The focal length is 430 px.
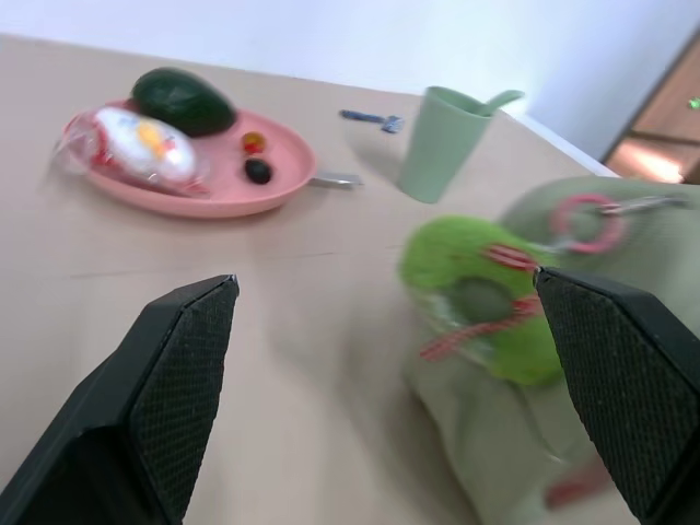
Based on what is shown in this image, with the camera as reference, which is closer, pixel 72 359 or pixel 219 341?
pixel 219 341

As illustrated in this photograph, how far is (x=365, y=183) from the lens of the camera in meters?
0.461

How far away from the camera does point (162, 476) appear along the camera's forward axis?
63 mm

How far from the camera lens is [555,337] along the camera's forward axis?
0.314ft

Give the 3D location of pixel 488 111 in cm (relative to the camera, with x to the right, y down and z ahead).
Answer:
(13.4, -14.8, 41.7)

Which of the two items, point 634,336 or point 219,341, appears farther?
point 219,341

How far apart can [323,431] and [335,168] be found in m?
0.303

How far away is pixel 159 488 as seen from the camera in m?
0.062

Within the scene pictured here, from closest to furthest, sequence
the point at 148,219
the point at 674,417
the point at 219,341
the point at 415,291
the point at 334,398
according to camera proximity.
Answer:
the point at 674,417
the point at 219,341
the point at 415,291
the point at 334,398
the point at 148,219

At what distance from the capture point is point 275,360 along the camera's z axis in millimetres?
254

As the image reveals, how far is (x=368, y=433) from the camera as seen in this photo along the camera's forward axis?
0.775 feet

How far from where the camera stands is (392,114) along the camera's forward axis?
26.18 inches

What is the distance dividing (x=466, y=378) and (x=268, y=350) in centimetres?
11.9

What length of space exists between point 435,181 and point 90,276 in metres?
0.324

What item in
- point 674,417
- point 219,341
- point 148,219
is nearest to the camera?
point 674,417

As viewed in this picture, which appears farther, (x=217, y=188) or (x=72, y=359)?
(x=217, y=188)

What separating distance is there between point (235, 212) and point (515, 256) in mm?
214

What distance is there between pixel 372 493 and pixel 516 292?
0.125 metres

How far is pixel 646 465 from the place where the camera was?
0.214 ft

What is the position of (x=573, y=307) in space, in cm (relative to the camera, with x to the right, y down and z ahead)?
(4.5, 0.9, 8.7)

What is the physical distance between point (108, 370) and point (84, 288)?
229 mm

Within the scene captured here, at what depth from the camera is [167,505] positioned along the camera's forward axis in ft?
0.211

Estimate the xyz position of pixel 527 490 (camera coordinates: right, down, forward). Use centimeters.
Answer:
(7.1, 9.2, 17.2)
